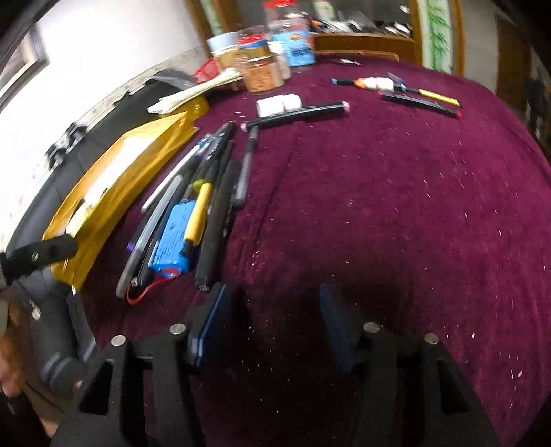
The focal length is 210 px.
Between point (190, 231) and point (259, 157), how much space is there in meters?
0.120

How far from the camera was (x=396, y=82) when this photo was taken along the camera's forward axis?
0.316 m

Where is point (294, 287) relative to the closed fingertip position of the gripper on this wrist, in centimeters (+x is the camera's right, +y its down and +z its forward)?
(1.2, -0.1, 0.3)

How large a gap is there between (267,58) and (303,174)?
31.7cm

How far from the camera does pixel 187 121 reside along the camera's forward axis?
29.7 cm

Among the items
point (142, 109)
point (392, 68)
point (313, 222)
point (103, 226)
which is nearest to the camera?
point (313, 222)

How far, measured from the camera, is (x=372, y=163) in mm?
182

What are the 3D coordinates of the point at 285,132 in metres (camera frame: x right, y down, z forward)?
(0.014, -0.127, 0.249)

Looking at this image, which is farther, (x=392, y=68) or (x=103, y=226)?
(x=392, y=68)

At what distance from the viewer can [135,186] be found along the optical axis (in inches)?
9.25

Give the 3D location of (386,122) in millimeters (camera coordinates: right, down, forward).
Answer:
(146, -143, 222)

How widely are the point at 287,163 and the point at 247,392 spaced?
0.660ft

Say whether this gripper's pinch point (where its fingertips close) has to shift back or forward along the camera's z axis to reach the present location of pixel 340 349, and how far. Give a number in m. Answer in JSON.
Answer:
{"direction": "back", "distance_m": 0.062}

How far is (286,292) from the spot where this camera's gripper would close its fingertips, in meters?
0.007

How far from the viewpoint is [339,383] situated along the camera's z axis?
0.091 metres

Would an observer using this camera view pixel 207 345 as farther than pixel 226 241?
No

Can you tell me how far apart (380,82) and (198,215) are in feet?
1.223

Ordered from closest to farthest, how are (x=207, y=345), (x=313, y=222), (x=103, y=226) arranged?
(x=207, y=345), (x=313, y=222), (x=103, y=226)

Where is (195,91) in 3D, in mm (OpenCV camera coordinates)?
(-162, -285, 339)

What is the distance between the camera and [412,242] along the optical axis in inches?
5.03

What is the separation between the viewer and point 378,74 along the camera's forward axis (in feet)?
1.184

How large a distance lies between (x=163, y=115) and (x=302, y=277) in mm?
439

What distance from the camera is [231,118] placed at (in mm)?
326

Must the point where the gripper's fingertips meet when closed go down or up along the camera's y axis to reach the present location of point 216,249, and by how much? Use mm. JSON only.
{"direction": "up", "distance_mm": 24}

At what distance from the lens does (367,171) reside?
178mm

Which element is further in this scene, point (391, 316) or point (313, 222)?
point (313, 222)

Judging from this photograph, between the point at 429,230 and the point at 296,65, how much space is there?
523 mm
